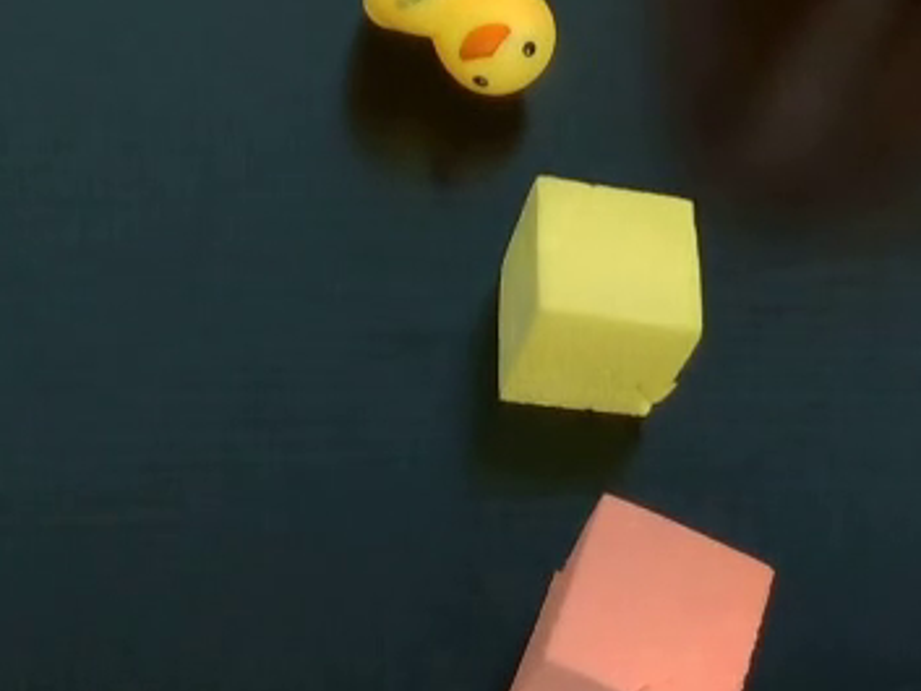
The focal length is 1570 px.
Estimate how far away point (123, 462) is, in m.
0.316
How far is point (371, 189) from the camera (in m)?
0.378
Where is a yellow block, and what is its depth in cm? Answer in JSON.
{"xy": [603, 298], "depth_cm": 33.0}
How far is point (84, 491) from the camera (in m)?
0.310
